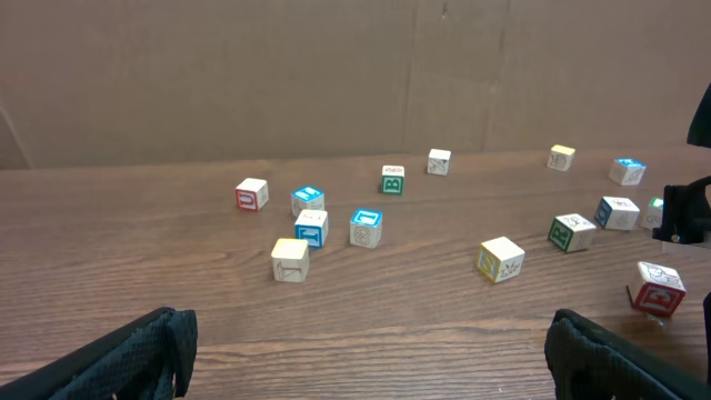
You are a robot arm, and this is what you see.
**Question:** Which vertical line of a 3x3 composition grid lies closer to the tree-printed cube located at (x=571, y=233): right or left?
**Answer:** right

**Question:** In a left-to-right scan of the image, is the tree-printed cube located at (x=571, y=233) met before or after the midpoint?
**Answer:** after

